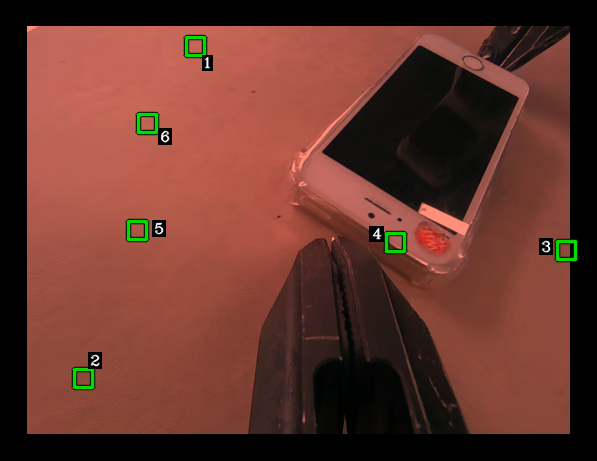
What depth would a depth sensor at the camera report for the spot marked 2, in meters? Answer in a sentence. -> I'd say 0.078 m.
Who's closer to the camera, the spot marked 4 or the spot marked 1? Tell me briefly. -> Looks like the spot marked 4.
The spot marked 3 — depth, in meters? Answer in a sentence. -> Its depth is about 0.125 m.
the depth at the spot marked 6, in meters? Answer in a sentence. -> The camera is 0.118 m from the spot marked 6.
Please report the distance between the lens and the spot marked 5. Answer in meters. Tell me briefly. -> Looks like 0.098 m.
